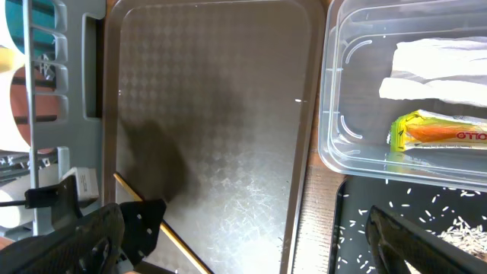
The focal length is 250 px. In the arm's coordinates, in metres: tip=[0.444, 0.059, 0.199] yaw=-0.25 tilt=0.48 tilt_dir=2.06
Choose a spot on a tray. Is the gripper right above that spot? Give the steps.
Tray: pixel (211, 61)
Where the gripper would land: (299, 153)
Error right in the image ≈ -0.112 m
Error up in the image ≈ 0.111 m
Image right, in the arm's axes = (cos(yaw), sin(yaw)) = (cos(-0.25), sin(-0.25)) = (0.969, -0.247)
Image up, in the arm's axes = (-sin(yaw), cos(yaw)) = (0.247, 0.969)
Move = error right × image right + error up × image up = -0.112 × (0.969, -0.247) + 0.111 × (0.247, 0.969) = (-0.081, 0.135) m
Target = tip + move = (0.444, 0.059) + (-0.081, 0.135) = (0.363, 0.194) m
Distance to move = √((-0.081)² + 0.135²) = 0.157 m
Lined up (within 0.02 m)? 0.157 ≥ 0.02, so no
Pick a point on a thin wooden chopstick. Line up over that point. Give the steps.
Thin wooden chopstick: pixel (183, 247)
Where the gripper would land: (299, 153)
Error right in the image ≈ -0.160 m
Error up in the image ≈ -0.148 m
Image right, in the arm's axes = (cos(yaw), sin(yaw)) = (cos(-0.25), sin(-0.25)) = (0.969, -0.247)
Image up, in the arm's axes = (-sin(yaw), cos(yaw)) = (0.247, 0.969)
Move = error right × image right + error up × image up = -0.160 × (0.969, -0.247) + (-0.148) × (0.247, 0.969) = (-0.192, -0.104) m
Target = tip + move = (0.444, 0.059) + (-0.192, -0.104) = (0.252, -0.045) m
Distance to move = √((-0.192)² + (-0.104)²) = 0.218 m
Already lined up (within 0.02 m)? 0.218 ≥ 0.02, so no
